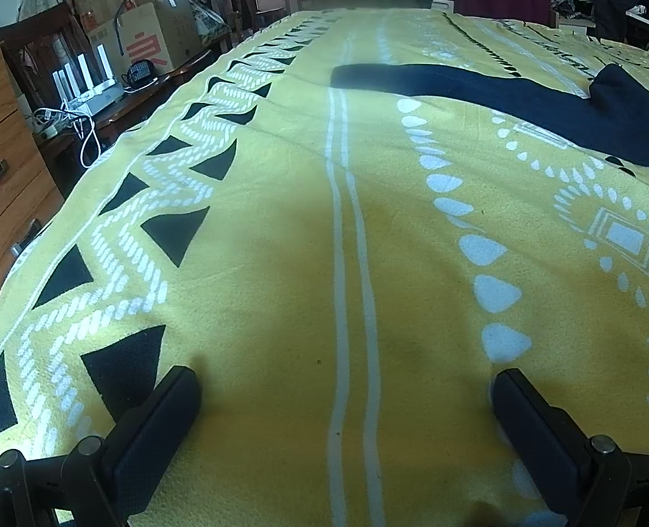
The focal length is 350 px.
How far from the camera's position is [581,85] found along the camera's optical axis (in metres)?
0.344

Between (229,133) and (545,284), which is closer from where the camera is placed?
(545,284)

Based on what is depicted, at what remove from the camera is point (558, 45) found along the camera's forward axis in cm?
61.3

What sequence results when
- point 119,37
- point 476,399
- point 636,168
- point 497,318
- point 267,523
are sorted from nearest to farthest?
point 267,523, point 476,399, point 497,318, point 636,168, point 119,37

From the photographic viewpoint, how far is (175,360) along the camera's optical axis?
12.5 cm

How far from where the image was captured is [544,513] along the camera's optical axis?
0.071 m

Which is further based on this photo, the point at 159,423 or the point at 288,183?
the point at 288,183

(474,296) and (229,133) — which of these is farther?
(229,133)

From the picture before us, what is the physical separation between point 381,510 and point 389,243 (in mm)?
112

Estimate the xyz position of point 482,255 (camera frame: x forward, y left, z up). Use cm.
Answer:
(14.8, -7.1, 0.4)

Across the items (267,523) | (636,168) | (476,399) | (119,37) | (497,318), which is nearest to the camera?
(267,523)

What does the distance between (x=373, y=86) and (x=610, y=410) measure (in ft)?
1.109

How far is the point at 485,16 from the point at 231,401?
1.729 meters

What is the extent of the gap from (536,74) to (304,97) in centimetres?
31.7

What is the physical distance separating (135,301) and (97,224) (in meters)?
0.091

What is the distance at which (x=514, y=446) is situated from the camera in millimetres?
84

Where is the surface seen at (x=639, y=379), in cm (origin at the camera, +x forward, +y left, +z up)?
(9.5, -12.7, -4.6)

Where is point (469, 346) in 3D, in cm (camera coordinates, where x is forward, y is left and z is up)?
(11.8, -5.2, -3.0)

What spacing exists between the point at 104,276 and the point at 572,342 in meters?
0.219

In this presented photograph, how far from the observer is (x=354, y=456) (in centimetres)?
9.6

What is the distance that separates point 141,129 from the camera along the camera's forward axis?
33.6 cm

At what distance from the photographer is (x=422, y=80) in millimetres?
320

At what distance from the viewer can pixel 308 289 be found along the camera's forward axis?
0.472 ft
